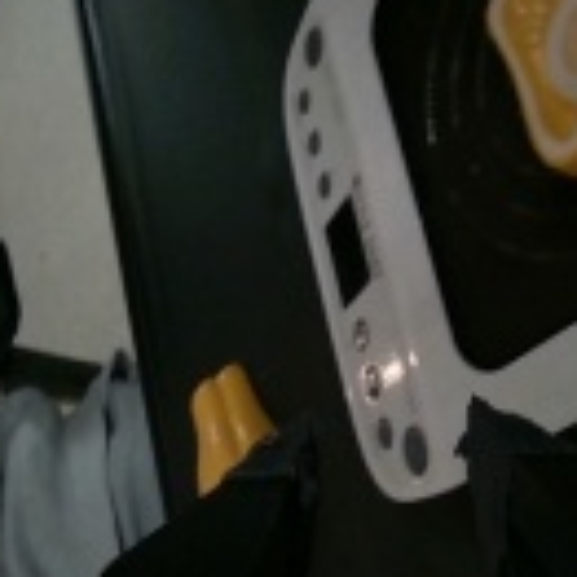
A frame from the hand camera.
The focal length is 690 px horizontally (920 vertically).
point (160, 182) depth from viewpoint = 15.9 inches.
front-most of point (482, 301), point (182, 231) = Point (482, 301).
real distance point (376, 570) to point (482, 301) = 4.0 inches.
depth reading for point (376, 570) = 10.9 inches.
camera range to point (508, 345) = 8.7 inches.
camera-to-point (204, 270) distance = 14.6 inches.
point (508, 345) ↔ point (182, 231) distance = 8.4 inches.
